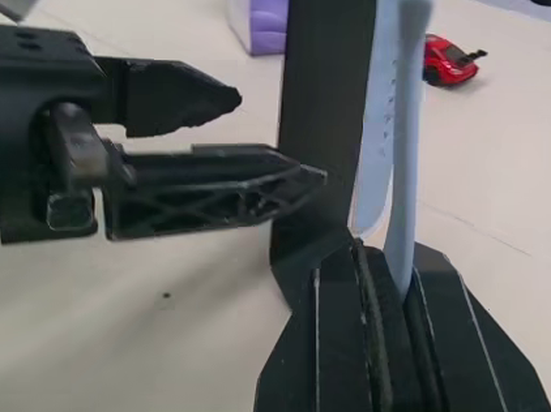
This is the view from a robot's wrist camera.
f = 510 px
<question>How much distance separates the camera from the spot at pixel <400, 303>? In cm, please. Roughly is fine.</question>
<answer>7 cm.</answer>
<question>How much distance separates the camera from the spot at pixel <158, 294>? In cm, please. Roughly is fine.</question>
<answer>25 cm.</answer>
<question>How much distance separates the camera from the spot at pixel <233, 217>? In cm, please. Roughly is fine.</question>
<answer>16 cm.</answer>
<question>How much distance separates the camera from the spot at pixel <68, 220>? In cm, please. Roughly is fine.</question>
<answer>15 cm.</answer>
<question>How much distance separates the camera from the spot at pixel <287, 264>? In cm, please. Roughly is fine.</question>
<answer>25 cm.</answer>
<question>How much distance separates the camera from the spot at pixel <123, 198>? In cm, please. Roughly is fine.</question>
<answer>14 cm.</answer>
